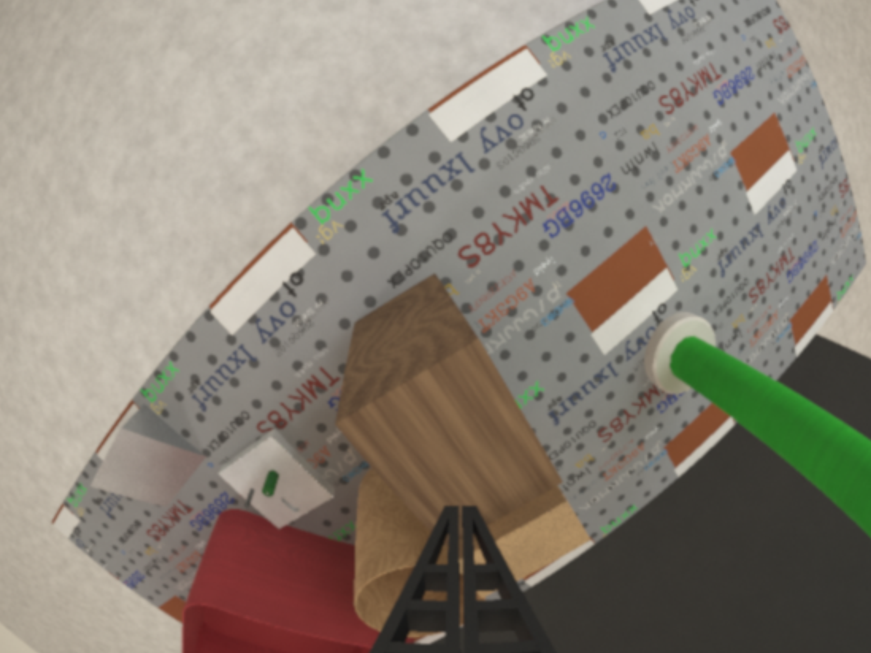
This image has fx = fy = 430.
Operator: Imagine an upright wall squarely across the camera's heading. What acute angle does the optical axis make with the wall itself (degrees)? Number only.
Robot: 19
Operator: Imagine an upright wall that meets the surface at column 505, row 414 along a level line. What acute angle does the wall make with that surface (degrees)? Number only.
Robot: 90
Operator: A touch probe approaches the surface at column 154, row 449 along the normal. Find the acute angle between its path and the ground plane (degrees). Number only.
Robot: 59
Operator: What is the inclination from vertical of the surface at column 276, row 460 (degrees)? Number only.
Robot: 90
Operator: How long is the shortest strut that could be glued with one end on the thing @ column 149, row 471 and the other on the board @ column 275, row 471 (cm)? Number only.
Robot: 1.9
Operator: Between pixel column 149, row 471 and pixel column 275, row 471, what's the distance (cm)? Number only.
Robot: 14.4
